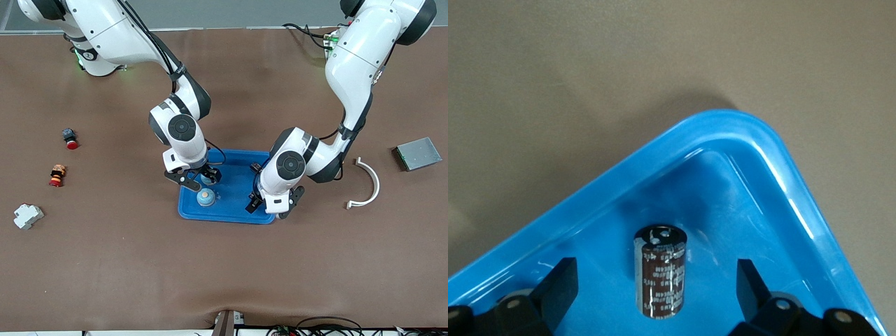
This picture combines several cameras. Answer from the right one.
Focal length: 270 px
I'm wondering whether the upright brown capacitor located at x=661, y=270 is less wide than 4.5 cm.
yes
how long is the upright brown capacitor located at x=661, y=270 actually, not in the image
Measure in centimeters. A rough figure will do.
5 cm
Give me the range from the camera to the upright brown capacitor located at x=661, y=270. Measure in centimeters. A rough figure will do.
14 cm
